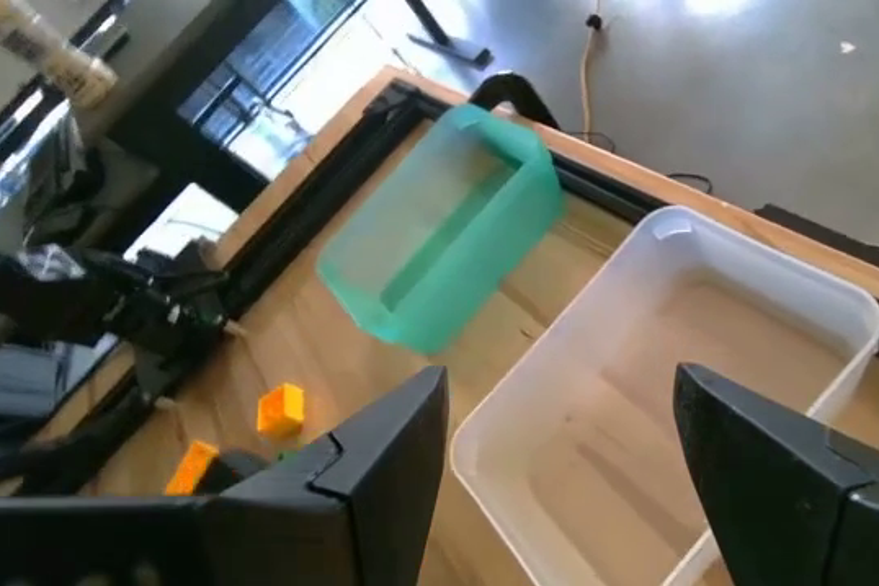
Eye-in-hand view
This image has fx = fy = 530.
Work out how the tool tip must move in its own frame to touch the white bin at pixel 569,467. right 0.02 metres, down 0.15 metres, forward 0.16 metres
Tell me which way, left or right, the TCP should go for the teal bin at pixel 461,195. left
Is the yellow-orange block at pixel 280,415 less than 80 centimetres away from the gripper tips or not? yes
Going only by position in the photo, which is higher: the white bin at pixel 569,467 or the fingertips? the fingertips
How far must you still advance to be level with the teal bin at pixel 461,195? 0.39 metres
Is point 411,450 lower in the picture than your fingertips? yes
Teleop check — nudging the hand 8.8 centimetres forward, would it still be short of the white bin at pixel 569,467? yes
